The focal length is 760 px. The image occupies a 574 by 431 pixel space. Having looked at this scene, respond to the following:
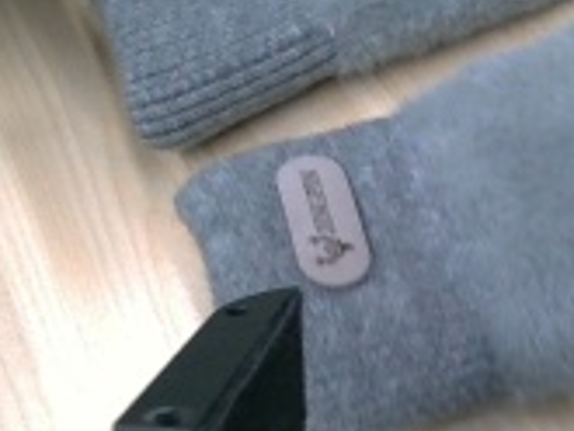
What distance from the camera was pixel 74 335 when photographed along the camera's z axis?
0.23 meters

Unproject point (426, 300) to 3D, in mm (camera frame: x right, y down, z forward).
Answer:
(31, 19, 166)

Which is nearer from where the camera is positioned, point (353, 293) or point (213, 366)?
point (213, 366)

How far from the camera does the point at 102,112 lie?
267mm

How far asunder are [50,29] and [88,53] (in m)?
0.02

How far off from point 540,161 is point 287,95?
8.6cm

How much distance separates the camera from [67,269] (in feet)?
0.79

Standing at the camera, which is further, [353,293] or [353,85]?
[353,85]

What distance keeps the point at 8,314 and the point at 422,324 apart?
13.1 centimetres

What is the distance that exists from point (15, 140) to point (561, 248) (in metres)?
0.19

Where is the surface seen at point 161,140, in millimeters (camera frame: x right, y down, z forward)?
(-34, -21, 230)

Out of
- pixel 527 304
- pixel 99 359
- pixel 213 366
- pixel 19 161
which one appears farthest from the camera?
pixel 19 161

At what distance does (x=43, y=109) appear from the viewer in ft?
0.91

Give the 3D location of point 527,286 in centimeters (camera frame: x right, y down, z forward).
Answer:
(5.3, 1.6, 16.1)

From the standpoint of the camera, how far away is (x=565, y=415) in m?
0.17

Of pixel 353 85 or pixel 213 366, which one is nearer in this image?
pixel 213 366

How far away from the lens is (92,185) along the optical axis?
25.3 centimetres

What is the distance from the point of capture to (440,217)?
0.18 metres

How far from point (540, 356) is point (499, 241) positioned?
0.093ft

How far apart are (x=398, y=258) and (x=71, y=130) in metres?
0.14

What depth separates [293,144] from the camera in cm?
19.8

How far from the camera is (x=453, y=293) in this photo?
166 millimetres

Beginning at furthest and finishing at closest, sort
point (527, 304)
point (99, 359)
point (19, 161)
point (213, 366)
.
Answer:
point (19, 161) → point (99, 359) → point (527, 304) → point (213, 366)
